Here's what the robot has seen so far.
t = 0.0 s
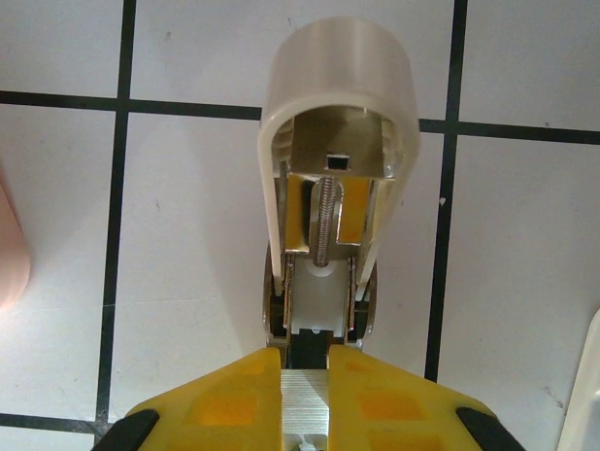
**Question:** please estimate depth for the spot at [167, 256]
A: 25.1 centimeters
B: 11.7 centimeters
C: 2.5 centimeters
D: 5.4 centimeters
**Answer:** B: 11.7 centimeters

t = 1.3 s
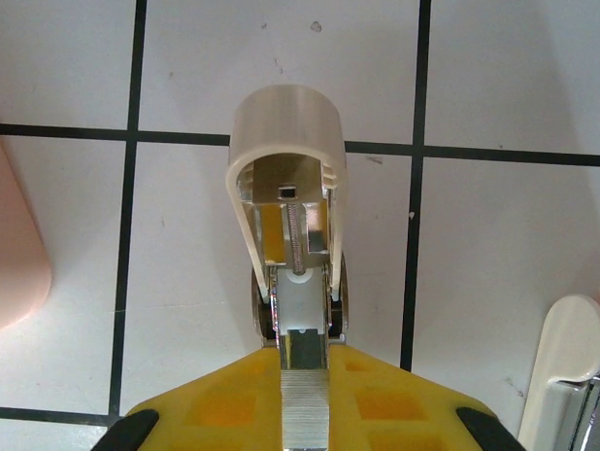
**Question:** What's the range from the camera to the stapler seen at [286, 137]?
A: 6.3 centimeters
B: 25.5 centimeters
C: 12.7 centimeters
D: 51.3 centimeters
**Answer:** A: 6.3 centimeters

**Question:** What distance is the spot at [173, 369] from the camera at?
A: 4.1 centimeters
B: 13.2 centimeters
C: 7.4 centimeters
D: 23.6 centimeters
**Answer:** B: 13.2 centimeters

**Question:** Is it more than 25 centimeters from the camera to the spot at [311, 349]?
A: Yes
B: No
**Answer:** B: No

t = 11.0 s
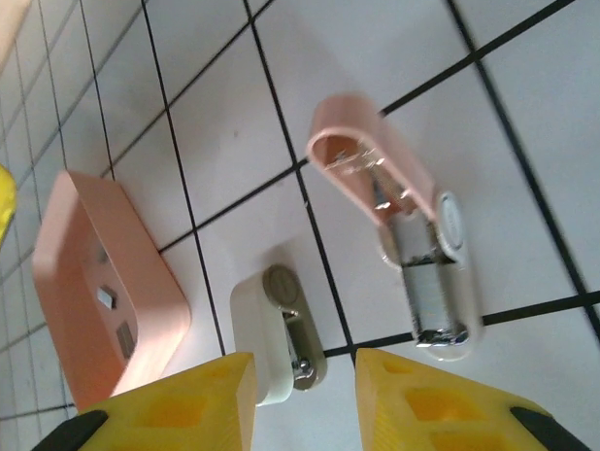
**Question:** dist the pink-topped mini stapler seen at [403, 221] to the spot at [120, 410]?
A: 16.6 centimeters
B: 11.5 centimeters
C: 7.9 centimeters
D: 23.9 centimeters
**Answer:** B: 11.5 centimeters

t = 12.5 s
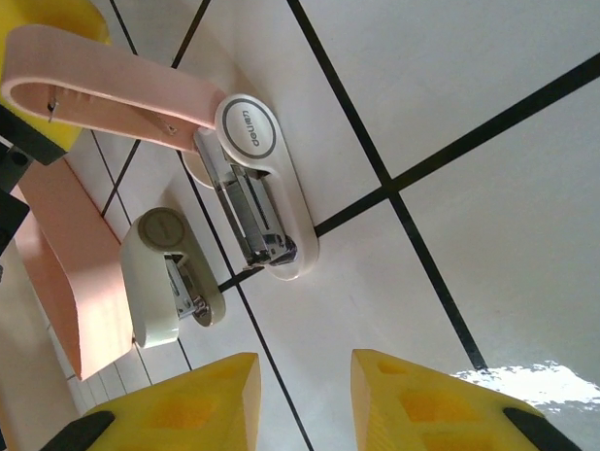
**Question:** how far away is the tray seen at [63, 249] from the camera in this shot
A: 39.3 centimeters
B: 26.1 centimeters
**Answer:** B: 26.1 centimeters

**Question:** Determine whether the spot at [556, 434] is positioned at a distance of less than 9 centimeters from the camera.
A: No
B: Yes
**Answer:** B: Yes

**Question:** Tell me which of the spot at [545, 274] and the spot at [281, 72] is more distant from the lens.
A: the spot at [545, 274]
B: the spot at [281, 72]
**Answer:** B: the spot at [281, 72]

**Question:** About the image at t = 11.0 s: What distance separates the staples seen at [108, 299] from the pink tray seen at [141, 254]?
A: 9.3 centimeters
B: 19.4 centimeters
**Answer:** A: 9.3 centimeters

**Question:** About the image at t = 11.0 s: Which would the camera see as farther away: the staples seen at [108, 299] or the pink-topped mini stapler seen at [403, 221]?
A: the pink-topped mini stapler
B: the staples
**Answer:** B: the staples

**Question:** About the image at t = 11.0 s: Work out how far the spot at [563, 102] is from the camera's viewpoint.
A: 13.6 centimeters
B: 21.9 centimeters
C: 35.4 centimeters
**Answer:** A: 13.6 centimeters

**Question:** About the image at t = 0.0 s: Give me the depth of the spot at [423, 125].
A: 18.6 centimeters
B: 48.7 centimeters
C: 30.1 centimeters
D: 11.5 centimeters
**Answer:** D: 11.5 centimeters

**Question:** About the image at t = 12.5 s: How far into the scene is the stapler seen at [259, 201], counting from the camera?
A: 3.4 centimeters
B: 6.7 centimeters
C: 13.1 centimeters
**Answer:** C: 13.1 centimeters

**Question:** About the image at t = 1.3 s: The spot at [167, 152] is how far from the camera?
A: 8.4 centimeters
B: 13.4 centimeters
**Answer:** B: 13.4 centimeters

